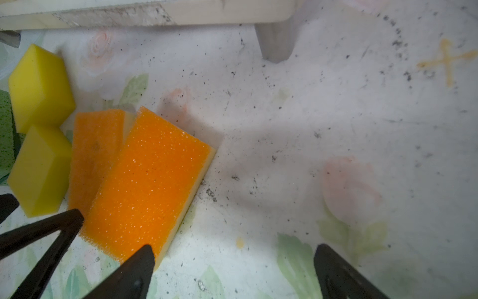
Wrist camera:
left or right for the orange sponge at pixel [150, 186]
Left

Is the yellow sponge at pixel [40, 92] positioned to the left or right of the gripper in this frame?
Left

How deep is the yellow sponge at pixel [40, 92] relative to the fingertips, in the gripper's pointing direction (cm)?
15.1 cm

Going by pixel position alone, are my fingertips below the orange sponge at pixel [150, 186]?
Yes

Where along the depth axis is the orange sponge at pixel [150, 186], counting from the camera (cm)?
13.6 cm

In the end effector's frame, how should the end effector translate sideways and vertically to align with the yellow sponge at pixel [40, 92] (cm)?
Left by 22.7 cm / up by 6.4 cm

